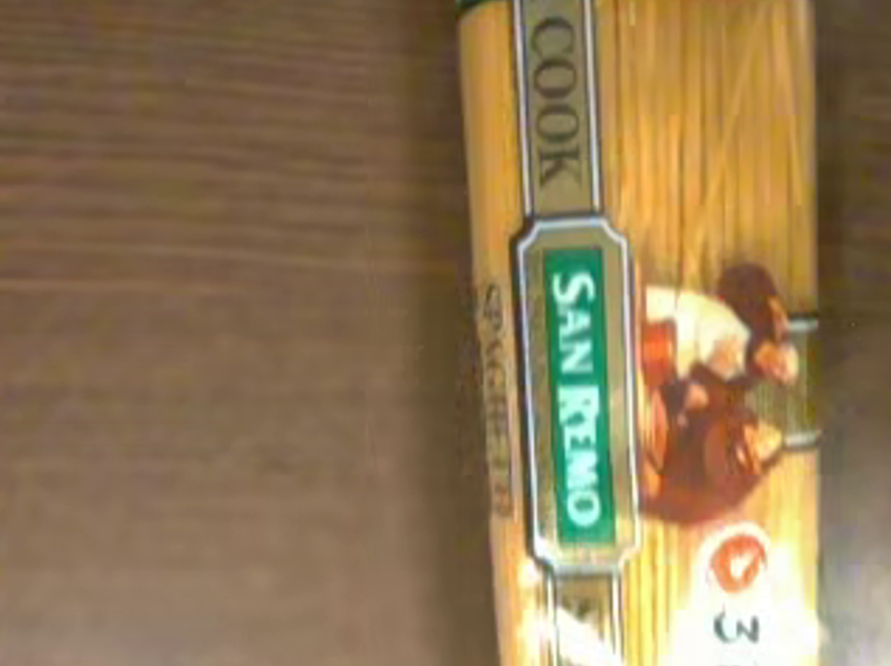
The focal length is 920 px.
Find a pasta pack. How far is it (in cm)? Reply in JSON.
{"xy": [636, 35], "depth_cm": 19.5}
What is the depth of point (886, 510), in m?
0.252
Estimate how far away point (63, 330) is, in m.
0.223
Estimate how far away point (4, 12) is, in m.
0.212
